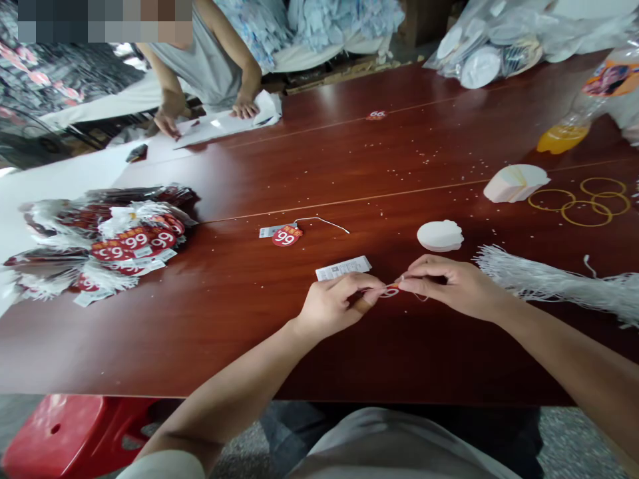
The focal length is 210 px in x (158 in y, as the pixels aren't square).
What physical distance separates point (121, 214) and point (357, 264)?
0.601 meters

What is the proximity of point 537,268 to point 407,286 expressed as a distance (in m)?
0.228

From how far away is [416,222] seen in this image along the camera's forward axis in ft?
1.309

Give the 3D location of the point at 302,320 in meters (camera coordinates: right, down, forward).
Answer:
(-0.021, 0.148, 0.286)

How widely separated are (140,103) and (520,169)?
319.0 centimetres

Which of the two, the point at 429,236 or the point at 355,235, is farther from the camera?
the point at 355,235

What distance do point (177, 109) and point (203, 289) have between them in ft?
4.079

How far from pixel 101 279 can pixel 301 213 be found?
54.2 cm

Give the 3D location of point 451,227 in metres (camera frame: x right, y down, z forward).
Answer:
(0.227, -0.027, 0.337)

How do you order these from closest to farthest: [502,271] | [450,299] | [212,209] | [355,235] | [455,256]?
[450,299] < [502,271] < [455,256] < [355,235] < [212,209]

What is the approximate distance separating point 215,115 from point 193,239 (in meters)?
0.941

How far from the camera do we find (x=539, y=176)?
314 millimetres

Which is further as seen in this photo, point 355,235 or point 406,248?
point 355,235

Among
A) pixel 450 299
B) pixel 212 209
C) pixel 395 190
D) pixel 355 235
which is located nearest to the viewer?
pixel 450 299

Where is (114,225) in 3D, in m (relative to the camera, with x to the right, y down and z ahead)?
(-0.489, -0.042, 0.554)

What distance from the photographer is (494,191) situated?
1.185 ft

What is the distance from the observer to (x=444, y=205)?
0.406 metres

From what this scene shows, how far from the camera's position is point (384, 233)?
403 mm

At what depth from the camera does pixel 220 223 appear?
587 millimetres

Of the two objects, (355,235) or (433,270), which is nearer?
(433,270)

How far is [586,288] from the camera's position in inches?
9.79

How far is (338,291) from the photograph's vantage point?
0.803ft

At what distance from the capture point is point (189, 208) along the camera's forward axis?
0.675 metres
